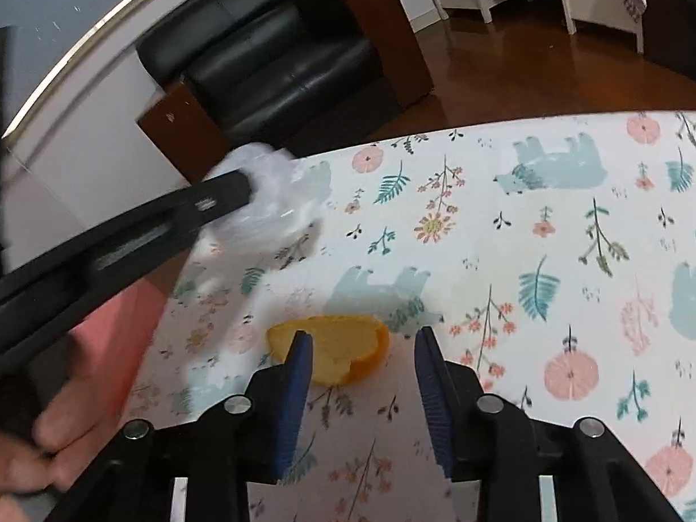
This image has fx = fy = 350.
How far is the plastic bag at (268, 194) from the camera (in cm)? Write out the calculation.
Actual span ≈ 5.4 cm
Edges: (267, 145), (271, 250)
Apparent span = sqrt((271 - 267)^2 + (250 - 145)^2) = 105 px
Distance from the camera = focal length * actual span / apparent span = 350 * 5.4 / 105 = 18.0 cm
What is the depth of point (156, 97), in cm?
93.5
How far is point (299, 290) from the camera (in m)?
0.206
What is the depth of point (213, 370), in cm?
19.7
